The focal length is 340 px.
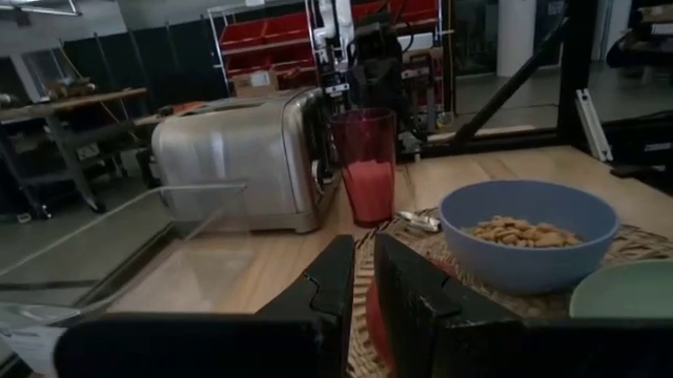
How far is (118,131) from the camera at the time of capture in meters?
3.515

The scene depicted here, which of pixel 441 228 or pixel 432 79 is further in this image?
pixel 432 79

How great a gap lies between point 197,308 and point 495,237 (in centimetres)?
31.9

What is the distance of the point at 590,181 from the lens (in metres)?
0.533

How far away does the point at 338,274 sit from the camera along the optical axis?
0.246 ft

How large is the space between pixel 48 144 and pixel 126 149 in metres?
0.671

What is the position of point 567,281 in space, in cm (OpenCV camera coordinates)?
(18.9, 7.4, 27.9)

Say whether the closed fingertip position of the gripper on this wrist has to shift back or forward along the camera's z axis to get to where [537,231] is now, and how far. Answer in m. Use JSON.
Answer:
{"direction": "forward", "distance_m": 0.209}

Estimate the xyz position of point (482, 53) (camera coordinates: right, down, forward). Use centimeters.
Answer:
(232.2, -225.4, 547.5)

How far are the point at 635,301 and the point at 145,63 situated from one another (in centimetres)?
512.6

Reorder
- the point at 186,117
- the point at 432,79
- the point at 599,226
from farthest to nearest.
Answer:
the point at 432,79 → the point at 186,117 → the point at 599,226

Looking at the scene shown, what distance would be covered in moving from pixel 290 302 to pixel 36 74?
18.718 feet

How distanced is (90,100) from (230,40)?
6.402 feet

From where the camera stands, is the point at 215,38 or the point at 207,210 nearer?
the point at 207,210

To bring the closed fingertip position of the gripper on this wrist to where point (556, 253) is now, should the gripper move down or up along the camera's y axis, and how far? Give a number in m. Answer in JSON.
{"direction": "down", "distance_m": 0.028}

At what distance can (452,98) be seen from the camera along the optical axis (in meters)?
4.641

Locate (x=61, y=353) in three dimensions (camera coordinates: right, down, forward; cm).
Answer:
(-2.9, 1.7, 3.5)

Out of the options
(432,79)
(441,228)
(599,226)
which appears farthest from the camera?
(432,79)

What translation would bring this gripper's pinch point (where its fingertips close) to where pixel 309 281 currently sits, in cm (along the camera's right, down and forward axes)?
(-1.6, 0.0, -3.8)

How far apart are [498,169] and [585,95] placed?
9.19 inches

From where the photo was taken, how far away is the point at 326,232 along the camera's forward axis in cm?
49.1

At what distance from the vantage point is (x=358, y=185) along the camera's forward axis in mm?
469

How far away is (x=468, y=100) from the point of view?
16.157 ft

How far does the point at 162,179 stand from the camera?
0.513 metres

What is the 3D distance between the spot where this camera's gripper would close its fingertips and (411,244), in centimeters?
33.3

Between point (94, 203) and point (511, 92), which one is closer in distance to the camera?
point (511, 92)

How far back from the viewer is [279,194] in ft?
1.590
